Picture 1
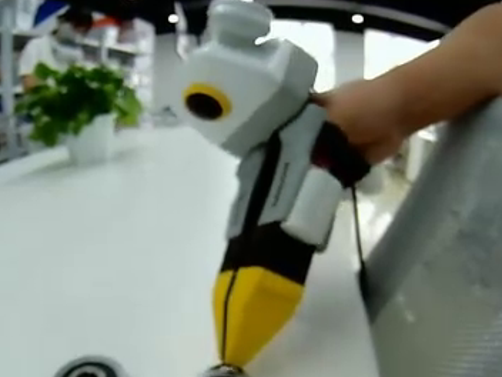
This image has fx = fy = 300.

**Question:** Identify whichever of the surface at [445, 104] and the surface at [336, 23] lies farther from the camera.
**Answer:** surface at [336, 23]

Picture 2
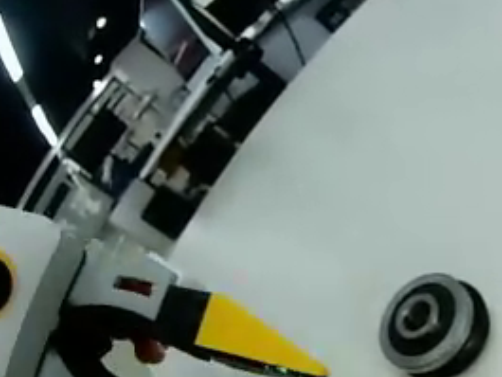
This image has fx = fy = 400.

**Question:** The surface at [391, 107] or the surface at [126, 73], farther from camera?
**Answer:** surface at [126, 73]

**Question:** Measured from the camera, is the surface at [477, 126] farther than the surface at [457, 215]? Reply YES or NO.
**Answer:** YES

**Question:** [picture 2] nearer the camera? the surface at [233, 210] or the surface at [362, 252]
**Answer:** surface at [362, 252]

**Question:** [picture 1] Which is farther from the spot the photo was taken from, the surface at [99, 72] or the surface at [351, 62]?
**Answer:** surface at [351, 62]

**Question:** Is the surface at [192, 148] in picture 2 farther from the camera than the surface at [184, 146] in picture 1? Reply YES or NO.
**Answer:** YES

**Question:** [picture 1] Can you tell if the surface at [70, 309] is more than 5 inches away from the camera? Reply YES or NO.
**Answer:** YES

